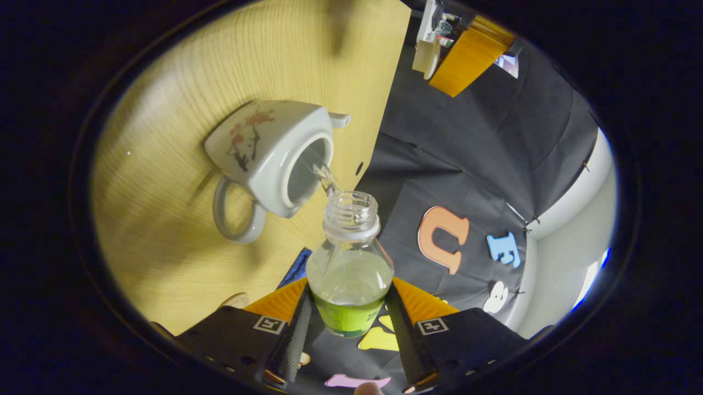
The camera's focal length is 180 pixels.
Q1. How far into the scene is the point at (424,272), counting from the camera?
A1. 26.9 inches

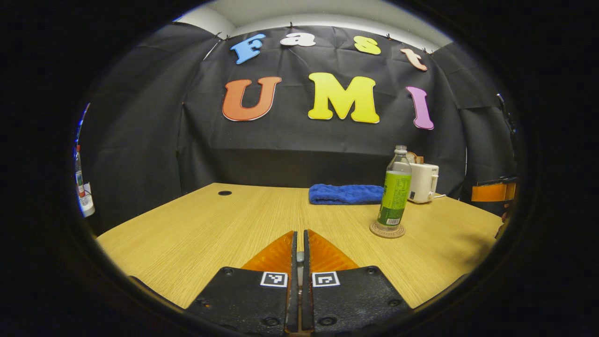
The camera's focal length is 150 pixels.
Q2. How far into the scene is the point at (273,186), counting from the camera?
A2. 25.4 inches

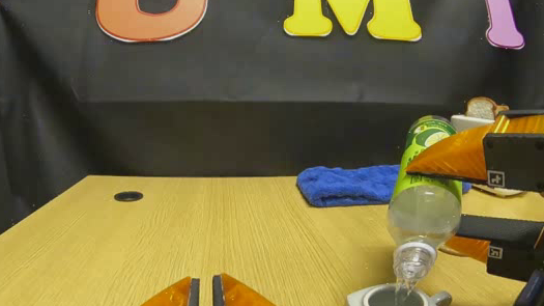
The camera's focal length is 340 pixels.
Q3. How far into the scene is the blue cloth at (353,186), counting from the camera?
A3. 21.4 inches

